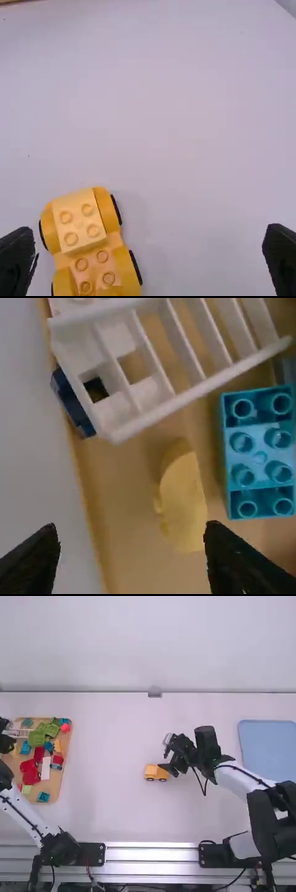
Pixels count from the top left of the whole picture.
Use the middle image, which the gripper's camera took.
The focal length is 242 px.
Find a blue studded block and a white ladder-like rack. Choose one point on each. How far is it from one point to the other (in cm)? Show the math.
Blue studded block: at (260, 452), depth: about 11.9 cm
White ladder-like rack: at (153, 392), depth: about 9.3 cm
Offset across the image: about 6.0 cm
Depth offset = 11.9 - 9.3 = 2.6 cm
Distance = sqrt(offset across the image^2 + depth offset^2) = sqrt(6.0^2 + 2.6^2) = 6.5 cm
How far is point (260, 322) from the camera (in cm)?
11.3
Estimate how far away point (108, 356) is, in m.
0.090
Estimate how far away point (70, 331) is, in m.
0.086
